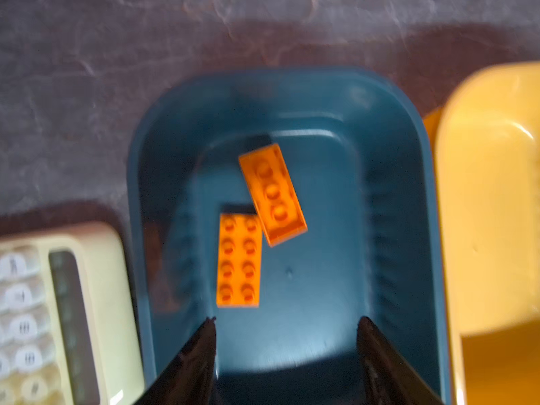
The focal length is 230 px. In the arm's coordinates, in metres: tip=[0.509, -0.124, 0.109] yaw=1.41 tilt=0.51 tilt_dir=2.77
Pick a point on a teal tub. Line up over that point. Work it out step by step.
Teal tub: pixel (403, 183)
Going straight down, the gripper lands at: (273, 270)
Error right in the image ≈ 0.080 m
Error up in the image ≈ 0.062 m
Image right, in the arm's axes = (cos(yaw), sin(yaw)) = (cos(1.41), sin(1.41)) = (0.160, 0.987)
Image up, in the arm's axes = (-sin(yaw), cos(yaw)) = (-0.987, 0.160)
Move = error right * image right + error up * image up = 0.080 * (0.160, 0.987) + 0.062 * (-0.987, 0.160) = (-0.048, 0.089) m
Target = tip + move = (0.509, -0.124) + (-0.048, 0.089) = (0.461, -0.035) m
Distance to move = sqrt((-0.048)^2 + 0.089^2) = 0.101 m
Lined up before moving (within 0.02 m)? 0.101 >= 0.02, so no
